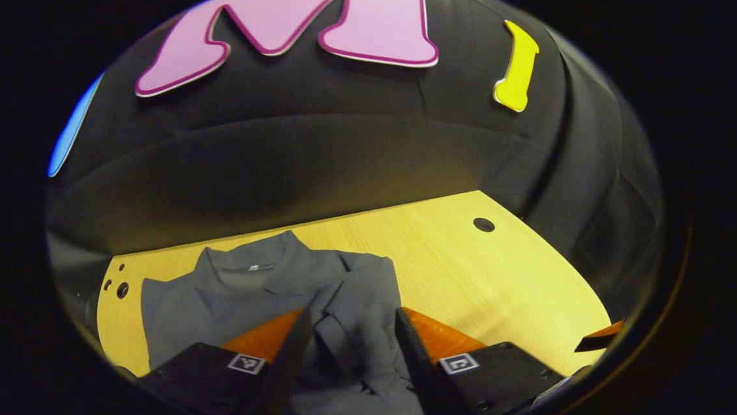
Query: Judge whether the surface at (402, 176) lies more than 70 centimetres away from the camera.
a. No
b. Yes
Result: a. No
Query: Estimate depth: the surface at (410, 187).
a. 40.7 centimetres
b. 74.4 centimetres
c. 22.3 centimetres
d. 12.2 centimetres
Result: a. 40.7 centimetres
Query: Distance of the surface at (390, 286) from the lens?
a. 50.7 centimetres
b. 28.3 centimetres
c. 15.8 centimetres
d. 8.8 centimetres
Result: b. 28.3 centimetres
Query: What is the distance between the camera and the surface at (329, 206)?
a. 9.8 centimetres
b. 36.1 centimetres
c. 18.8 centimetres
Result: b. 36.1 centimetres
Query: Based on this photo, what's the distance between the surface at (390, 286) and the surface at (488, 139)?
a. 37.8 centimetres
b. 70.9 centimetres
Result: a. 37.8 centimetres
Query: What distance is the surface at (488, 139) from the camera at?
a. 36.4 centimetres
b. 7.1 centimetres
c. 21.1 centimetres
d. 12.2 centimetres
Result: a. 36.4 centimetres
